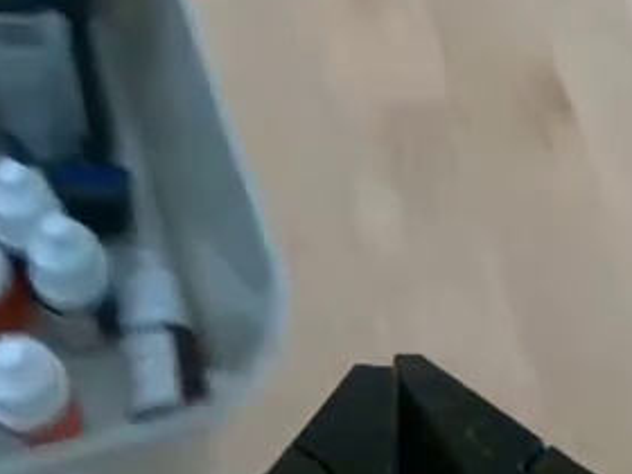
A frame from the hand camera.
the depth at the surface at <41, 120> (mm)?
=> About 196mm.
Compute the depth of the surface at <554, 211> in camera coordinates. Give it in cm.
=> About 25.6cm.
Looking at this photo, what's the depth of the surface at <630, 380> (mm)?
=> About 225mm.
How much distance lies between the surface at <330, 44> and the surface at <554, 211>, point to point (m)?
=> About 0.104m.
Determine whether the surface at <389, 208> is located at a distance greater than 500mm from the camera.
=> No.
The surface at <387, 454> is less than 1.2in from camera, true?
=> No.
